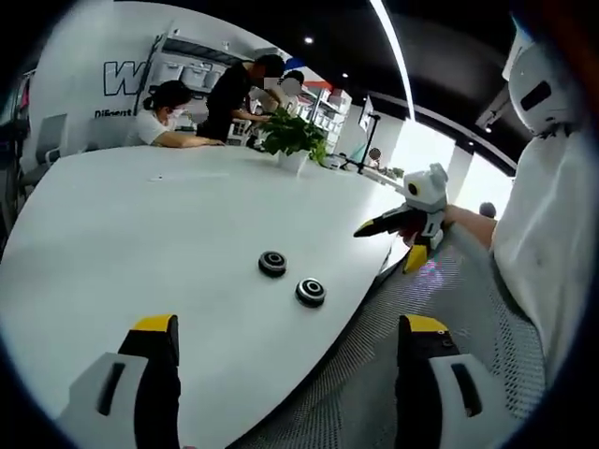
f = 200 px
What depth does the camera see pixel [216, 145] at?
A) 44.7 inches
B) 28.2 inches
A
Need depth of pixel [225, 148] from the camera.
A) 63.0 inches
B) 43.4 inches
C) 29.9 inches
B
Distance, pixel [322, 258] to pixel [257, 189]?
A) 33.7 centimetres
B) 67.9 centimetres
A
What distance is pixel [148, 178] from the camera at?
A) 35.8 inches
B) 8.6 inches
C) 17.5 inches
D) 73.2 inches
C
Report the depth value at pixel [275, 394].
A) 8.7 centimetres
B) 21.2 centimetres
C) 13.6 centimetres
C
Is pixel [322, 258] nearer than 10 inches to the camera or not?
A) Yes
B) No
B
